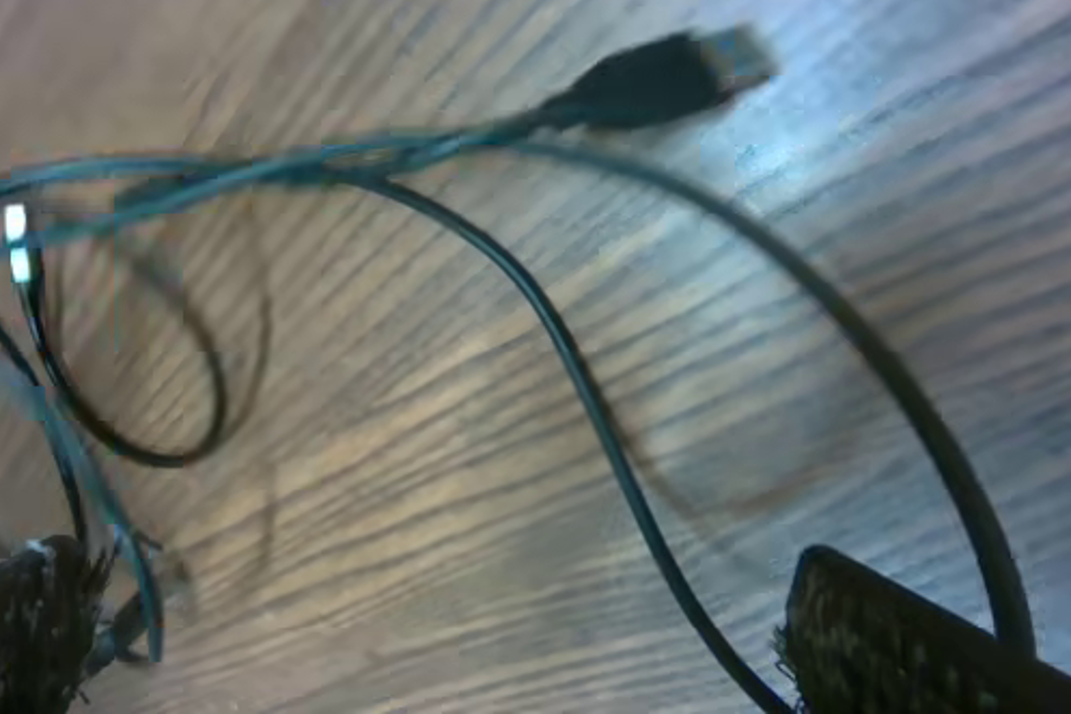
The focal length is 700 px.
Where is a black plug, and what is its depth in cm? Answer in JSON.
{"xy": [662, 80], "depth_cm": 16.3}
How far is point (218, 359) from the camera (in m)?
0.25
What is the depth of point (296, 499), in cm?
23.7
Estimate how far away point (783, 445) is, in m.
0.16
